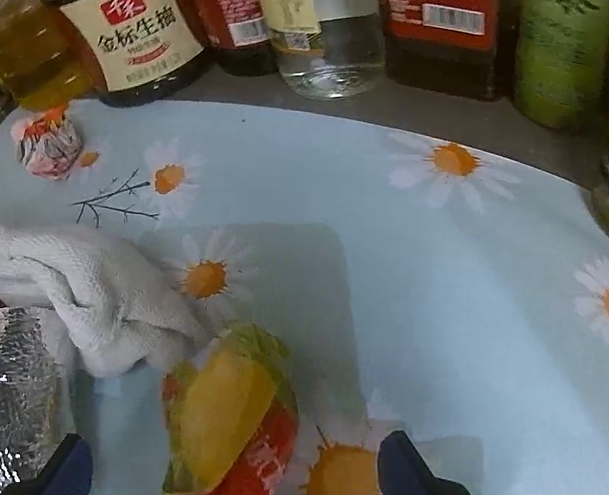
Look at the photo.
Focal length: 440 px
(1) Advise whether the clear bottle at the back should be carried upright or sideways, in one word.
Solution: Upright
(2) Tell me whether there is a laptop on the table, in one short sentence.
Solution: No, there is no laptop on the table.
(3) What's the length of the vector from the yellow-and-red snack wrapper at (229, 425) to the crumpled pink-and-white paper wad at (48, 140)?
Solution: around 21.5 cm
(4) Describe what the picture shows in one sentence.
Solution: A gripper is over a light blue surface with a daisy pattern, which holds a white cloth, a yellow-and-red package and a small crumpled wad, with a row of bottles behind.
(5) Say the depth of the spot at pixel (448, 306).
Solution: around 16.4 cm
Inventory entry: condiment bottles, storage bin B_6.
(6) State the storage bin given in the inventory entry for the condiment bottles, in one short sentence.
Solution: The condiment bottles are in storage bin B_6.
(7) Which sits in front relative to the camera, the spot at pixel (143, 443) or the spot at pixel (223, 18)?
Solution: the spot at pixel (143, 443)
